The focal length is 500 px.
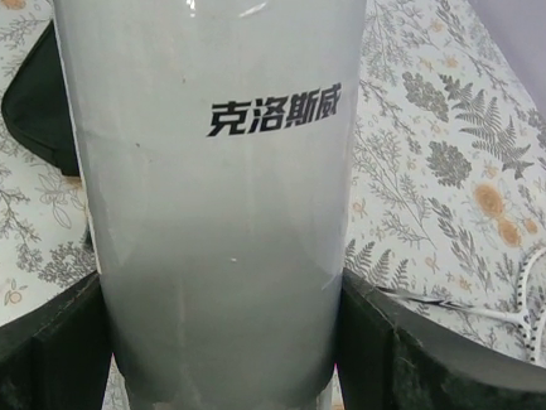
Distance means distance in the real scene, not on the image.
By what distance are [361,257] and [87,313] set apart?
0.37 meters

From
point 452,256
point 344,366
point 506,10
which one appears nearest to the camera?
point 344,366

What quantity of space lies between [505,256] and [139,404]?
501 millimetres

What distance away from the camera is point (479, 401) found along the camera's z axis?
6.3 centimetres

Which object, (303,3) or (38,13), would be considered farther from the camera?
(38,13)

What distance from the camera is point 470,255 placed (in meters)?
0.52

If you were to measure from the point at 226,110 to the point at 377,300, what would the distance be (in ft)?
0.20

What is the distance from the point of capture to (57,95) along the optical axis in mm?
381

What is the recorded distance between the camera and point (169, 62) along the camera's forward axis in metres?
0.07

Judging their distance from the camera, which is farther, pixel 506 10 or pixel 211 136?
pixel 506 10

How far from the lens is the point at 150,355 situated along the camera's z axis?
0.10 meters

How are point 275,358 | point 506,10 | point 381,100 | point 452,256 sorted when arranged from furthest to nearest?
point 506,10
point 381,100
point 452,256
point 275,358

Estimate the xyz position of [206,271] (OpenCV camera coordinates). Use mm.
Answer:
(-13, 13, 92)

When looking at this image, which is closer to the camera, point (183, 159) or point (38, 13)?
point (183, 159)

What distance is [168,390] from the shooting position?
0.11 metres

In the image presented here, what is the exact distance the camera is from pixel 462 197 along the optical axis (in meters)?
0.55

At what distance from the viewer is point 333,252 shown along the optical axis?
0.357 ft

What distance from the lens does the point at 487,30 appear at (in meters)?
0.72

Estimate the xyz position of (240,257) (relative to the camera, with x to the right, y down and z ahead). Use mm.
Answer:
(-6, 10, 92)

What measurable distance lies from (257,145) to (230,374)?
0.05 metres

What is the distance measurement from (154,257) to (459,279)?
0.46m

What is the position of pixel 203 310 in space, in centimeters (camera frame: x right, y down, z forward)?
(-1.4, 2.1, 9.6)

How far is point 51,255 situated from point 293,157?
1.012 ft
